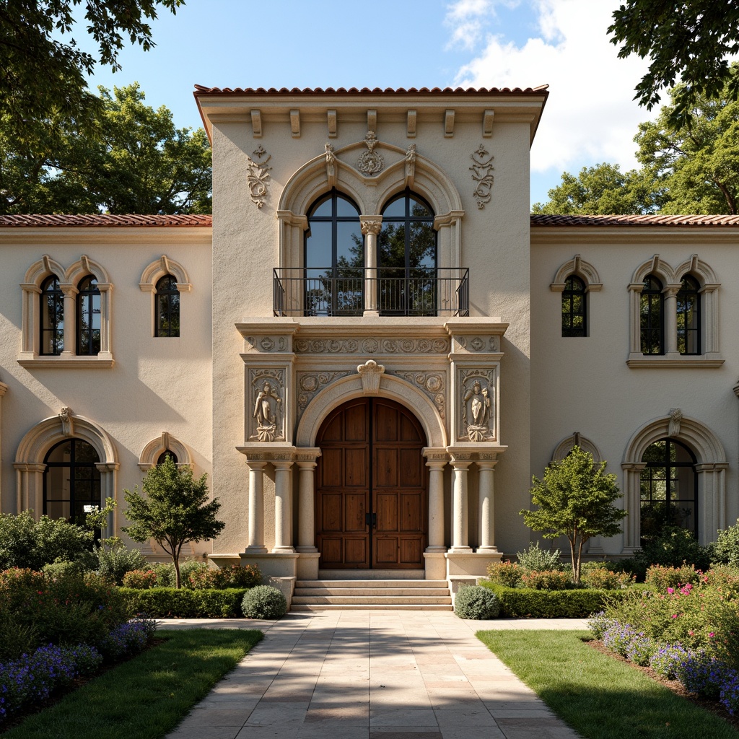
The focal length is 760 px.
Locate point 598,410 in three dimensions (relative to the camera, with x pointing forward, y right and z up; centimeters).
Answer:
(1867, 564, -102)

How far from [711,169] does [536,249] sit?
12191mm

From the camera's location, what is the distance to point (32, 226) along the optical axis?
738 inches

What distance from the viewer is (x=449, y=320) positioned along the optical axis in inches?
666

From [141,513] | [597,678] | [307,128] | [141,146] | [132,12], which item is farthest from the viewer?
[141,146]

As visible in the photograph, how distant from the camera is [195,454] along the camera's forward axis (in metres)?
18.5

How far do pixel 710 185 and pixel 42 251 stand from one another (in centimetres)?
2346

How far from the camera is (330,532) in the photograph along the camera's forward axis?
57.0 feet

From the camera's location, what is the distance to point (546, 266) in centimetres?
1891

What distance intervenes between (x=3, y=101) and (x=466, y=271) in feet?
32.3

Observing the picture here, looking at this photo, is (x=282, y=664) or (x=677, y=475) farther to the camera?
(x=677, y=475)

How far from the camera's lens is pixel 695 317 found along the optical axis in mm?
19172

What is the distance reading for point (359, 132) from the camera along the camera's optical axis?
1792cm

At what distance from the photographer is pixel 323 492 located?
17.5m

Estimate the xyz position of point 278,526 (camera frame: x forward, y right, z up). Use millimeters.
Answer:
(16422, -1978, -3400)

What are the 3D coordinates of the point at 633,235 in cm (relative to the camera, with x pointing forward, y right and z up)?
(1888, 659, 333)

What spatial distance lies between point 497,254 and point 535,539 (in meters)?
6.77

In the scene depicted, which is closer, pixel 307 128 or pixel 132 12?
pixel 132 12

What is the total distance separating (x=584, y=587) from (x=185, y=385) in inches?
404

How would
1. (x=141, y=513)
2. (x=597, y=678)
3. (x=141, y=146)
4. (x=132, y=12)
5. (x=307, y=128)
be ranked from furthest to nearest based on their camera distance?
(x=141, y=146)
(x=307, y=128)
(x=141, y=513)
(x=132, y=12)
(x=597, y=678)

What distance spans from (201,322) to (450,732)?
43.5ft

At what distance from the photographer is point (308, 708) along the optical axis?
829 centimetres

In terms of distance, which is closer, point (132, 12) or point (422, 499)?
point (132, 12)
